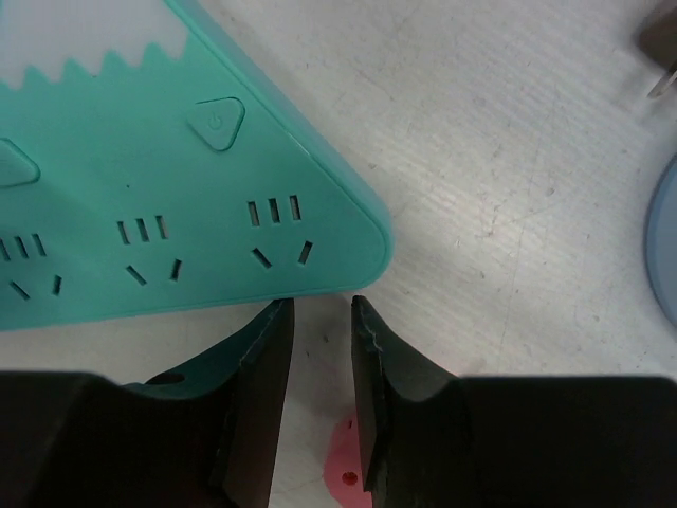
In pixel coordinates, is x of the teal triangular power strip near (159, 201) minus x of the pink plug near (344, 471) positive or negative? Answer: negative
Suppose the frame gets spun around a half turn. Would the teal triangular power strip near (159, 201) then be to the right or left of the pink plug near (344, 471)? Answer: right
